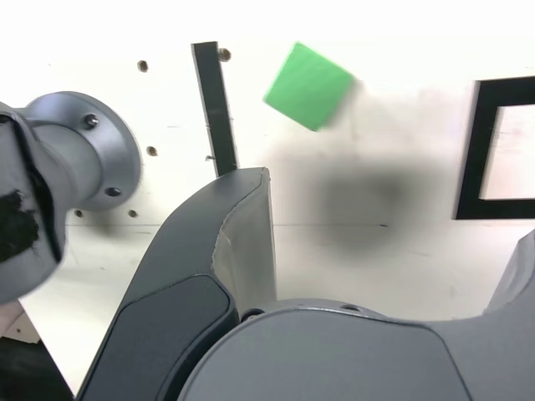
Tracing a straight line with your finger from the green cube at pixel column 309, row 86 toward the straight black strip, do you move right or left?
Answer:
left
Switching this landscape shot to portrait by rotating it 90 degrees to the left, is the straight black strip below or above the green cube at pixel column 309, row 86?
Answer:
below
